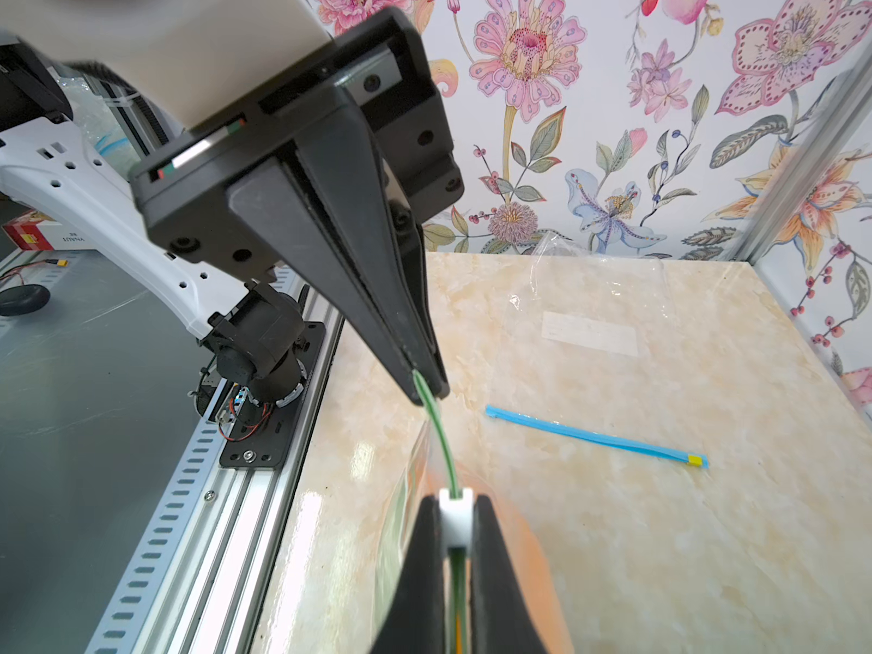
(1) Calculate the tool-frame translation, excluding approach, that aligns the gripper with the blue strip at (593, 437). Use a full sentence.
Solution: Move the gripper 151 millimeters to the right and 235 millimeters down.
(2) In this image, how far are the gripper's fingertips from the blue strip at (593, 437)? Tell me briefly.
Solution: About 391 millimeters from the blue strip at (593, 437).
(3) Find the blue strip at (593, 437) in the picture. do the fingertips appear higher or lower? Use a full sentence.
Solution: In the picture, the fingertips appear lower than the blue strip at (593, 437).
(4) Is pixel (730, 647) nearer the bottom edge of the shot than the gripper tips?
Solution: Yes.
